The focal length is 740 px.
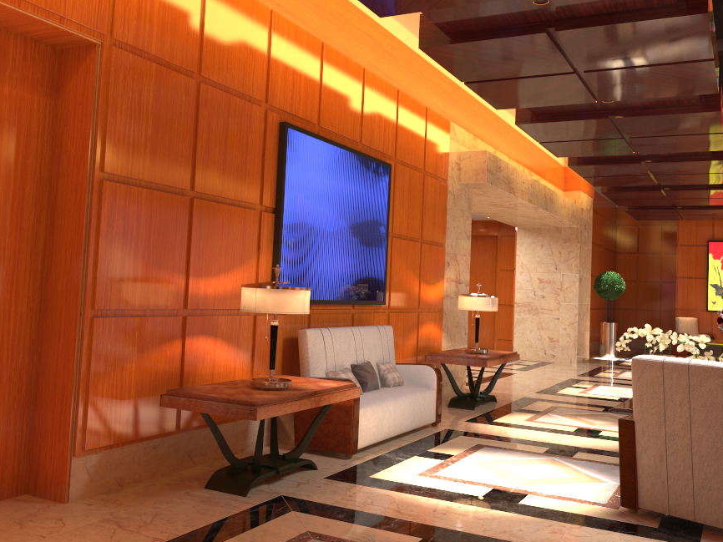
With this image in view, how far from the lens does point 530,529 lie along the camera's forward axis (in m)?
4.12

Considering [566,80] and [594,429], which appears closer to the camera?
[566,80]

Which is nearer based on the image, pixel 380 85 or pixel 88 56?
pixel 88 56

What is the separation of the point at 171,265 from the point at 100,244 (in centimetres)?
62

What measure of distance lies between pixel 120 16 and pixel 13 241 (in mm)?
1465

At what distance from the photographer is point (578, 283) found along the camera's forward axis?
15.0 metres

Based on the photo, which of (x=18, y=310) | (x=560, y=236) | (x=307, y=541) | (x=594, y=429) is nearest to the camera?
(x=307, y=541)

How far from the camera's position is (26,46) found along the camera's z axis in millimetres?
4215

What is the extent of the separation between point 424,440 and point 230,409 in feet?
8.52

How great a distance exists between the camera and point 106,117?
4304 mm

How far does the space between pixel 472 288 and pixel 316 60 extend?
1204cm

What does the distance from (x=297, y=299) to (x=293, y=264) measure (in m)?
1.34

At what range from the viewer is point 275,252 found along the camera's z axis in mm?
5834

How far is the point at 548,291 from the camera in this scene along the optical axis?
15.3m

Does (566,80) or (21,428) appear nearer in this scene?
(21,428)

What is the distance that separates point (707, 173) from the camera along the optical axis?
1130 cm

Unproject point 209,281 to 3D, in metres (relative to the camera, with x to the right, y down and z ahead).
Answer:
(-1.06, 0.07, 5.17)

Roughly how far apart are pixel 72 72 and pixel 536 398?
7009 mm

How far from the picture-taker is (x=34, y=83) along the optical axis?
168 inches

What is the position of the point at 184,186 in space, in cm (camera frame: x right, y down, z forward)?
(-118, -56, 490)

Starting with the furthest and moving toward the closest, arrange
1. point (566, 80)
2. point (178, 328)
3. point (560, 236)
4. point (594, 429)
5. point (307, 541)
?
point (560, 236) > point (594, 429) > point (566, 80) > point (178, 328) > point (307, 541)

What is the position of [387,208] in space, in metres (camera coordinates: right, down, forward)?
(0.27, -0.64, 7.57)

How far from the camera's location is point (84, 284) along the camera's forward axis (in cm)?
425
